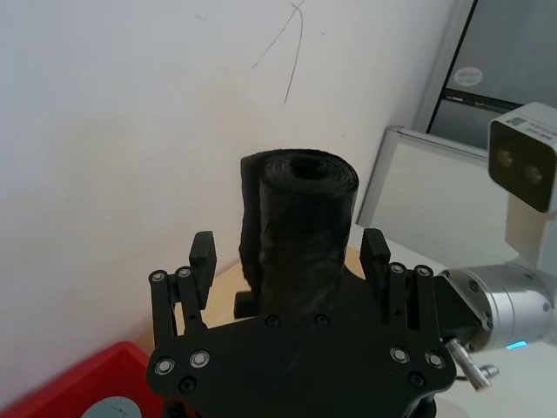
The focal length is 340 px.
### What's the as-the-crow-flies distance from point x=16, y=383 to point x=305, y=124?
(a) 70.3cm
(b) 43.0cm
b

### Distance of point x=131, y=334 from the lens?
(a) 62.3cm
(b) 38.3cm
b

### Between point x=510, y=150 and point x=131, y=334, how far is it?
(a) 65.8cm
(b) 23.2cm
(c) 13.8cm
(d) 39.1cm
d

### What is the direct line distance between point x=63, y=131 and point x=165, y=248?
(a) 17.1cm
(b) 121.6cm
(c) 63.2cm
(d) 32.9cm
a

